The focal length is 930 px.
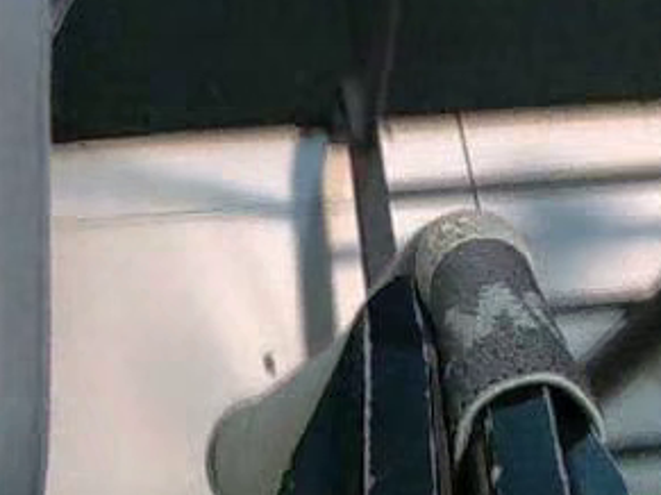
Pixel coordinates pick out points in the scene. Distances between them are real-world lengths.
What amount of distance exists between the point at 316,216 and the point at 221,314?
12.6 cm

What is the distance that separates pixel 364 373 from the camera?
0.08 m

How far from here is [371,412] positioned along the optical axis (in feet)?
0.26

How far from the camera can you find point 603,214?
84.6cm

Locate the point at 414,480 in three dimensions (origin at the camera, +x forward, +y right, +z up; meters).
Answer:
(0.073, 0.007, -0.018)

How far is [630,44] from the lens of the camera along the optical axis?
0.96m

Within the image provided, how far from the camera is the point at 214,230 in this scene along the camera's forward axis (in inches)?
33.04

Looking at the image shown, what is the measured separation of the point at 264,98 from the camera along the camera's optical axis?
0.91 m

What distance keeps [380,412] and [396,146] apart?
2.687 ft

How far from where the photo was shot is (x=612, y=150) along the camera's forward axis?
89.3cm

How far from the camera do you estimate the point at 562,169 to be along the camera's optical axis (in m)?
0.88

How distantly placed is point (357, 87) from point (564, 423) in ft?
2.61

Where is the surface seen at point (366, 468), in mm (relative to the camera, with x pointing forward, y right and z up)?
(74, 3, -17)

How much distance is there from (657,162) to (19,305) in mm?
659

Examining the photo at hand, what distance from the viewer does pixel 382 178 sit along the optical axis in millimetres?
791

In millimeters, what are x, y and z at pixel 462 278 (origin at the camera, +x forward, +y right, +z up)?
(93, 13, -3)

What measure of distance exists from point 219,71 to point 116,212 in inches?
7.16
